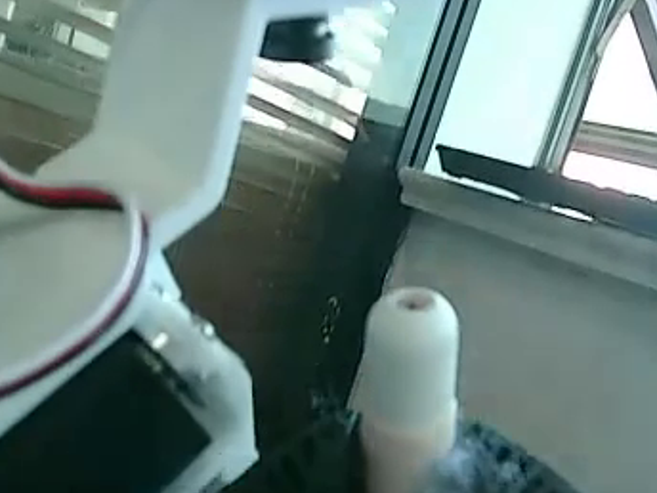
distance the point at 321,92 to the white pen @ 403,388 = 0.631 meters.
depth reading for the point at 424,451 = 0.115 meters.
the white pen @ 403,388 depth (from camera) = 0.114 meters.
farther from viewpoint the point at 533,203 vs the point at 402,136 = The point at 402,136.
